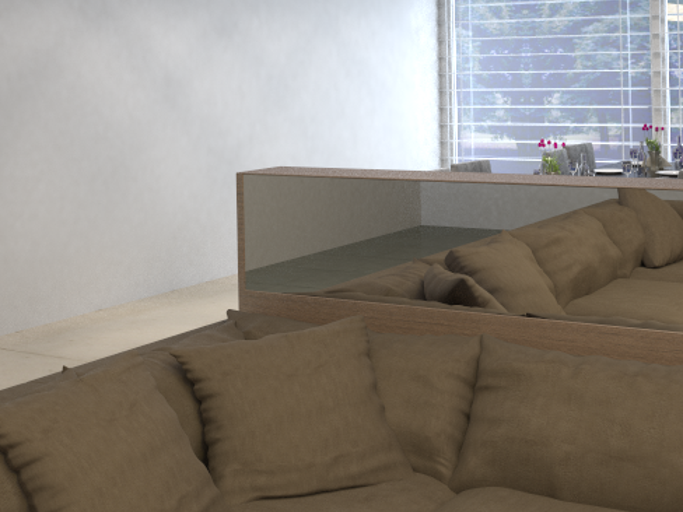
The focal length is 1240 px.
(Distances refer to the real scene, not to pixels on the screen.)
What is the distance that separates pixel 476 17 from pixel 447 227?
286 inches

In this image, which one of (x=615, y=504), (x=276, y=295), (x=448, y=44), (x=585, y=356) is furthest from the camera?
(x=448, y=44)

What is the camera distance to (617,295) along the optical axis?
2.91 m

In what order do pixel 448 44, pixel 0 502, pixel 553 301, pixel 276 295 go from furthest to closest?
pixel 448 44 > pixel 276 295 > pixel 553 301 > pixel 0 502

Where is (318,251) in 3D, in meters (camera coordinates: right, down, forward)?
(-0.06, -0.01, 3.31)

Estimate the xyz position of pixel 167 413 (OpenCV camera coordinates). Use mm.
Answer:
(-348, 309, 2540)

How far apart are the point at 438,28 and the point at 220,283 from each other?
144 inches

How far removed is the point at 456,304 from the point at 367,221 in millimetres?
314

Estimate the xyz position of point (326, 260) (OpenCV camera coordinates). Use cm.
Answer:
(-4, 1, 330)

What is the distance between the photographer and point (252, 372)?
2.76 meters

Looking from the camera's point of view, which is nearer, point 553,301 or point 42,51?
point 553,301

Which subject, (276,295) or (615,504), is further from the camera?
(276,295)

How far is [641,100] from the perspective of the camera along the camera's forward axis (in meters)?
9.50

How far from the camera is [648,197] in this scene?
2.84 m

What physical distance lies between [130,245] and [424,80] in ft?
12.5

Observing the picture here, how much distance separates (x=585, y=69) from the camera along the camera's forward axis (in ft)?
31.8

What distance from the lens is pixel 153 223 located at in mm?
7131

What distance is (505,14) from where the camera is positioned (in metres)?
9.95

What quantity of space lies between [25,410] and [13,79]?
160 inches

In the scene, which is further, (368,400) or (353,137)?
(353,137)

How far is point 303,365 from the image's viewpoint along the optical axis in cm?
279

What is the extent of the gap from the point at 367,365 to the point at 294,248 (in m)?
0.59

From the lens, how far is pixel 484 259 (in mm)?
3072
